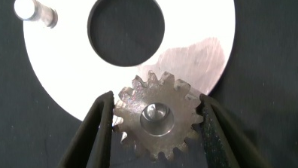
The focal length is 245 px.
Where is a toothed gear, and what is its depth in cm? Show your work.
Position in the image: (157, 116)
Opposite edges: (147, 152), (170, 74)
Size in the image = sqrt((170 - 147)**2 + (152 - 74)**2) = 81 px
Actual size ~ 3.7 cm
Distance = focal length * actual size / size in the image = 245 * 3.7 / 81 = 11.2 cm
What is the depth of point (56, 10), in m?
0.158
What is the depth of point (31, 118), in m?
0.179
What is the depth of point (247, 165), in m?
0.086
